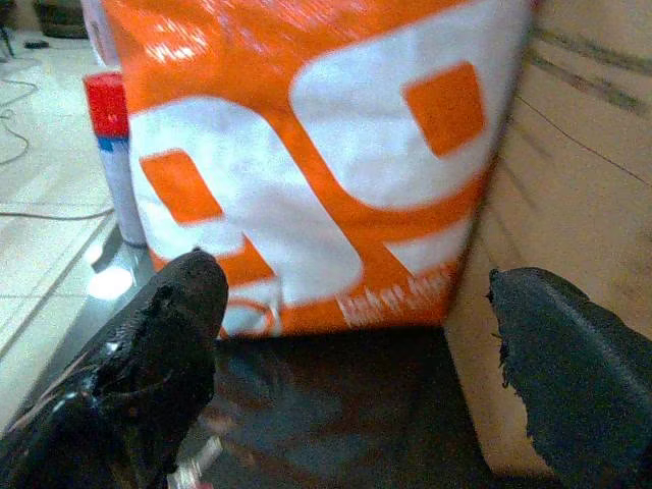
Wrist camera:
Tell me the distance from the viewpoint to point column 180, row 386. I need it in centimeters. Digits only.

7.3

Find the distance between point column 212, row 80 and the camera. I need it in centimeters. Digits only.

26.2

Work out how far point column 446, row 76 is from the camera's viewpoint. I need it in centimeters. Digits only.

25.0

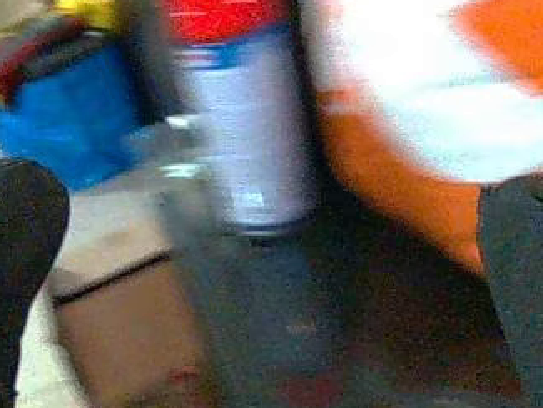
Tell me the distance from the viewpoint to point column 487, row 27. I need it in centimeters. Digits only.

29.9

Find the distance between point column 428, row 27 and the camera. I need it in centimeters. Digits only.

30.6

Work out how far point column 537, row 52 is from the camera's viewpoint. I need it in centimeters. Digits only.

30.2

